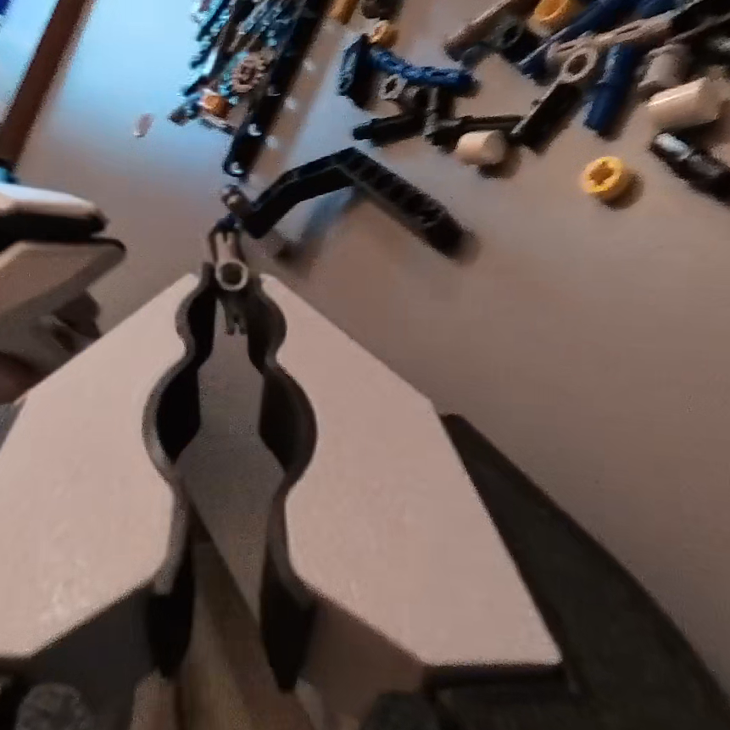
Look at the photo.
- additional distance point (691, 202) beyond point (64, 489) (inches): 2.0
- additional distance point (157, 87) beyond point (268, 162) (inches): 5.9
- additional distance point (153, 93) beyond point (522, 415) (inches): 10.3
